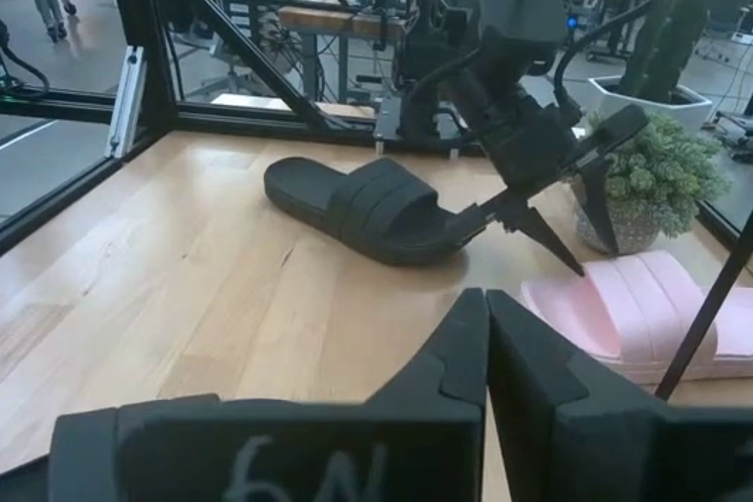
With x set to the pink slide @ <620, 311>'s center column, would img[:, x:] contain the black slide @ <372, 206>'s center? no
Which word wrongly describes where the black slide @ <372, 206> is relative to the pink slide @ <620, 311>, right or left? right
